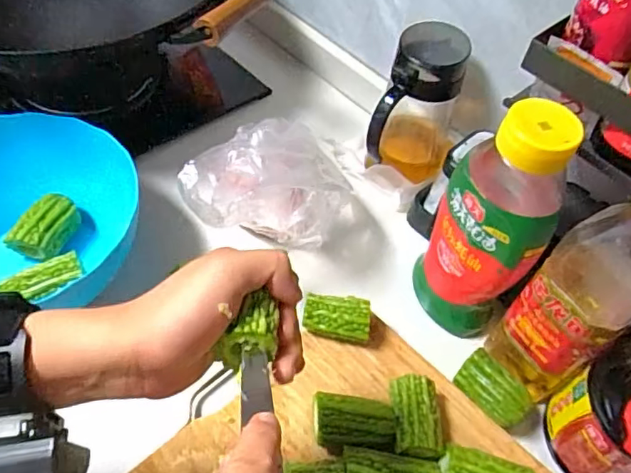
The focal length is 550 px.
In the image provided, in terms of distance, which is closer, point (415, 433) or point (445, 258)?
point (415, 433)

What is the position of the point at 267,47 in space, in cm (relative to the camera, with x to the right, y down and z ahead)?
(-6.8, -27.1, 78.6)

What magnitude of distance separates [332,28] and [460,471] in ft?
1.852

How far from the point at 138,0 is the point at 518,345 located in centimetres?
61.8

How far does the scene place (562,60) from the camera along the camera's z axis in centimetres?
40.8

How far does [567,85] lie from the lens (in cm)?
41.9

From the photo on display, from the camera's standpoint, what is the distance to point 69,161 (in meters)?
0.556

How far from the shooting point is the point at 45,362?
25.6 cm

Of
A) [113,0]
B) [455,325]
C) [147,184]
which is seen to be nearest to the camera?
[455,325]

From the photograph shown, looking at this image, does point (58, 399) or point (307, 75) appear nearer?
point (58, 399)

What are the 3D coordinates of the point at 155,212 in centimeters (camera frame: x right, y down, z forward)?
(-18.8, -2.8, 64.4)

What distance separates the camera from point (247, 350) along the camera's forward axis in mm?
273

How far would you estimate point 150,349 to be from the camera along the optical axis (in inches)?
10.14

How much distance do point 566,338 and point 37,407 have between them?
36.2cm

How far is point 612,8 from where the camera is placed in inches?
15.12

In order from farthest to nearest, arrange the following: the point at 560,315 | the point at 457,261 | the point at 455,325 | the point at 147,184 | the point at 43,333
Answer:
1. the point at 147,184
2. the point at 455,325
3. the point at 457,261
4. the point at 560,315
5. the point at 43,333

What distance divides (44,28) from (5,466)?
2.173 feet

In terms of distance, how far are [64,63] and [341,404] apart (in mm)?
515

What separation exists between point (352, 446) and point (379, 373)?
8.1 centimetres

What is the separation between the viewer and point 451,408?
0.475 m

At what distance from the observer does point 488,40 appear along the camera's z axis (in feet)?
1.818

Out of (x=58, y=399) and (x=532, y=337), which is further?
(x=532, y=337)

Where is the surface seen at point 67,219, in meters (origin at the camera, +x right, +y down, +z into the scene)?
(-0.243, -0.016, 0.536)
